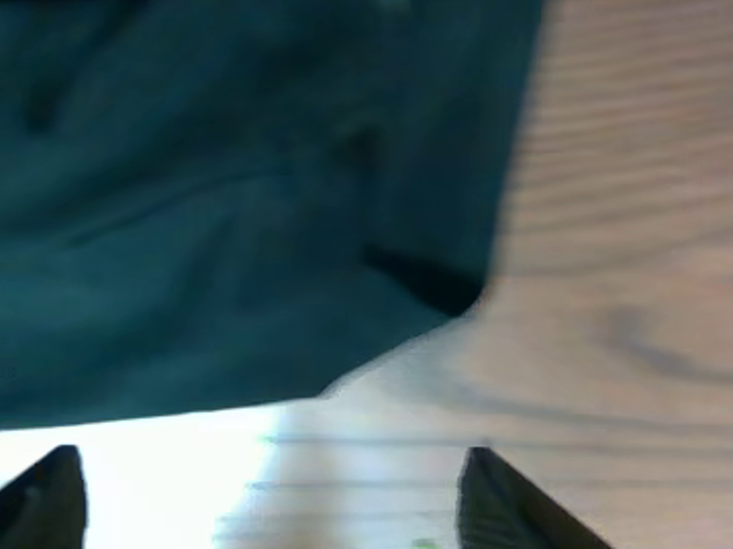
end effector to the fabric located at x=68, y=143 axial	13.3 cm
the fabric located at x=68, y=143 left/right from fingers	left: 6.6 cm
